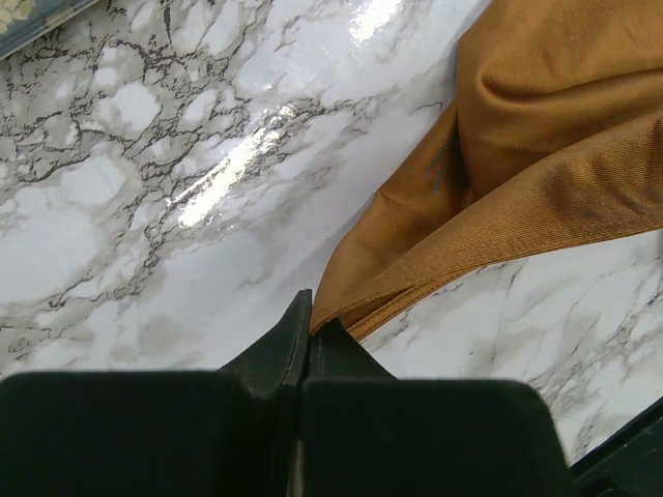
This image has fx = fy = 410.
the spot at (44, 362) camera depth:
9 in
the spot at (577, 273) depth value:
10 in
the spot at (565, 431) distance to camera:
11 in
depth reading for the spot at (271, 149):
8 in
the spot at (157, 86) depth (from camera):
8 in
viewer distance to the spot at (257, 30):
8 in
the spot at (584, 164) camera depth:
6 in
